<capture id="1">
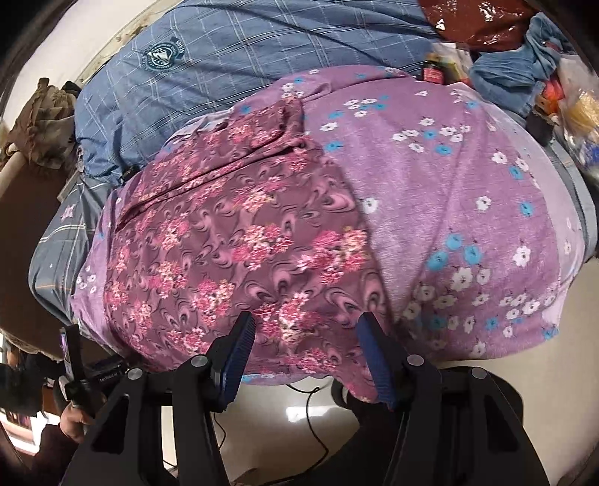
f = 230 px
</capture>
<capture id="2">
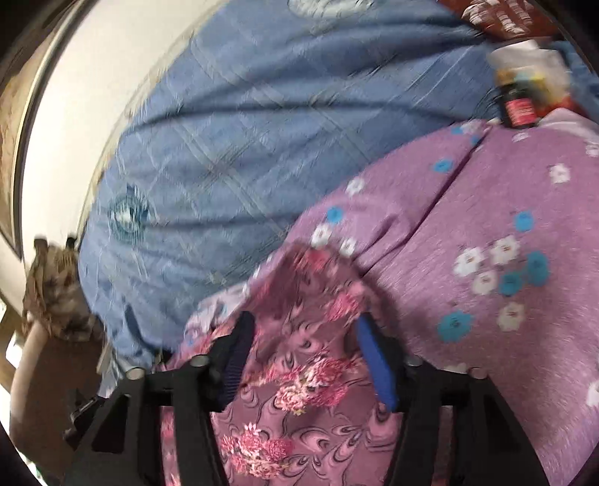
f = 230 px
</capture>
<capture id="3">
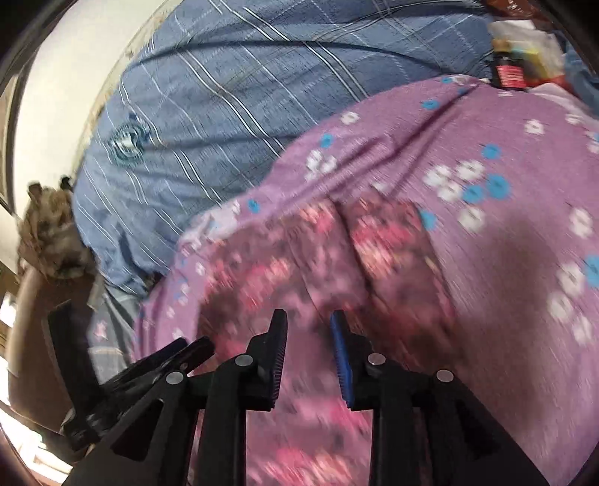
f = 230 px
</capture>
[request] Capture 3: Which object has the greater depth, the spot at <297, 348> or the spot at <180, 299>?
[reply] spot at <180, 299>
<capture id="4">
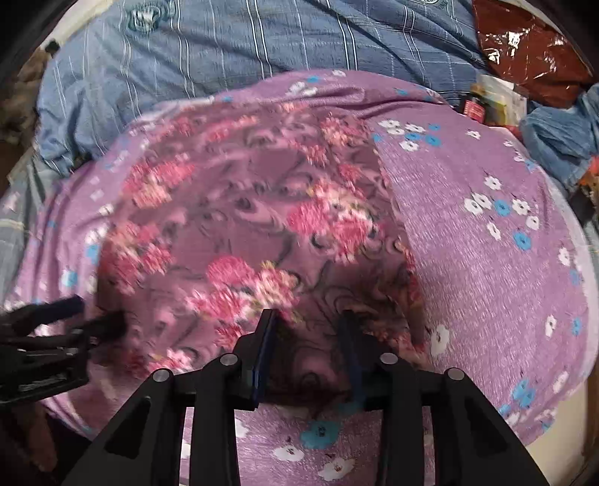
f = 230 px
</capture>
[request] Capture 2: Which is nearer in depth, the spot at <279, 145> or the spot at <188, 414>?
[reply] spot at <188, 414>
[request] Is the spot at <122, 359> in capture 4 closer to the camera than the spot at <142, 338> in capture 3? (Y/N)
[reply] Y
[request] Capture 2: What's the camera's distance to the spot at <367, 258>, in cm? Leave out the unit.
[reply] 20.6
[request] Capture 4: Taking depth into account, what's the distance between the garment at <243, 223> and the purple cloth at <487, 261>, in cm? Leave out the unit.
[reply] 17.8
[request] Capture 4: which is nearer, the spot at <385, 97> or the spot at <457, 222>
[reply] spot at <457, 222>
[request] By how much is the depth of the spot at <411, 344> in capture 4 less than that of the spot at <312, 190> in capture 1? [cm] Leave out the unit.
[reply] 14.5
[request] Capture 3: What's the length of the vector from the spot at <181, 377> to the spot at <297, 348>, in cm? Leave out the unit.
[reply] 8.6
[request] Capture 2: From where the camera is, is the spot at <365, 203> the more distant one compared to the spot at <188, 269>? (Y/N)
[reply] N
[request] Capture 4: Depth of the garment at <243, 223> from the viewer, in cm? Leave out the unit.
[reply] 12.8
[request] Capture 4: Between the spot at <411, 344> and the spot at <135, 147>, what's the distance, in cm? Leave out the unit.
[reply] 46.2
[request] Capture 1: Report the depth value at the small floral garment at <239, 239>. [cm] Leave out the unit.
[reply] 25.7
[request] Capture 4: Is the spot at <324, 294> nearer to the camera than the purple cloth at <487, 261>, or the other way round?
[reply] spot at <324, 294>
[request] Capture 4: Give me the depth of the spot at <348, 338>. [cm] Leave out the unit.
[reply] 8.7
